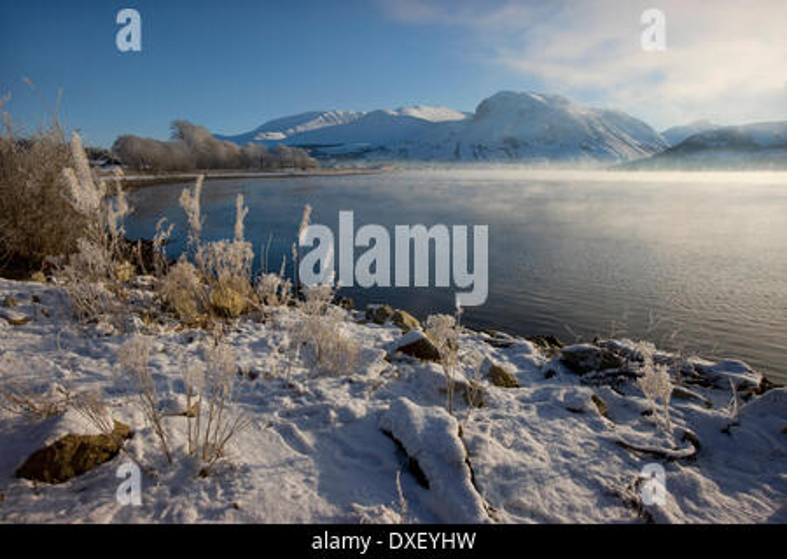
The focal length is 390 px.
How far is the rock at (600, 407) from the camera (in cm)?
355.2
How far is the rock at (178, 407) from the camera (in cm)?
293.9
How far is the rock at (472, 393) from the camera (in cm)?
346.2
